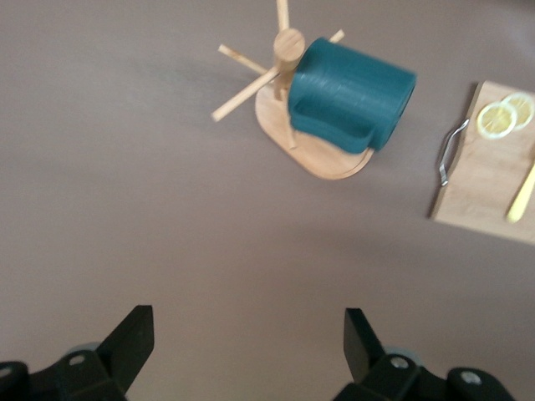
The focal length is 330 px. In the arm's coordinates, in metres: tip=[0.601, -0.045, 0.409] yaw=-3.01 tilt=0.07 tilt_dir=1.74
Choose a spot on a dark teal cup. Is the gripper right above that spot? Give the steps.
Dark teal cup: at (348, 98)
Going straight down, the gripper lands at: (263, 201)
Error right in the image ≈ 0.080 m
Error up in the image ≈ 0.131 m
Image right, in the arm's axes = (cos(yaw), sin(yaw)) = (cos(-3.01), sin(-3.01)) = (-0.991, -0.131)
Image up, in the arm's axes = (-sin(yaw), cos(yaw)) = (0.131, -0.991)
Move = error right · image right + error up · image up = 0.080 · (-0.991, -0.131) + 0.131 · (0.131, -0.991) = (-0.062, -0.140) m
New position = tip + move = (0.601, -0.045) + (-0.062, -0.140) = (0.539, -0.185) m
Distance to move = √((-0.062)² + (-0.140)²) = 0.153 m
Lined up (within 0.02 m)? 0.153 ≥ 0.02, so no
